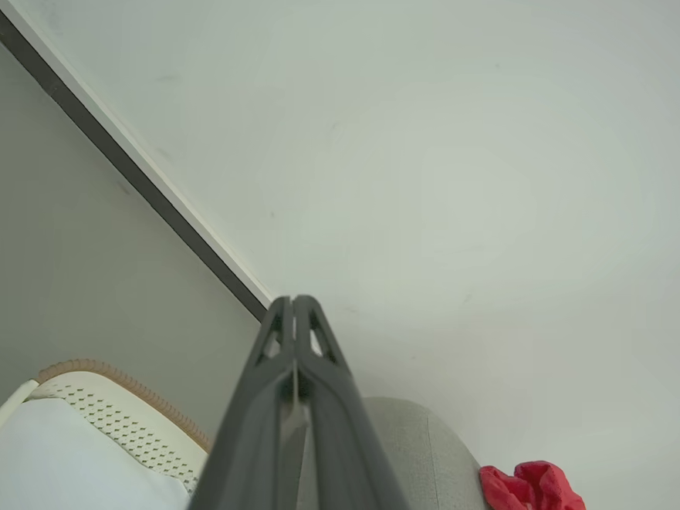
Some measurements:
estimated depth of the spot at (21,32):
52.9 cm
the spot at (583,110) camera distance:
60.7 cm
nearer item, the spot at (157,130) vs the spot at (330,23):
the spot at (330,23)
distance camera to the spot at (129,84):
59.1 cm
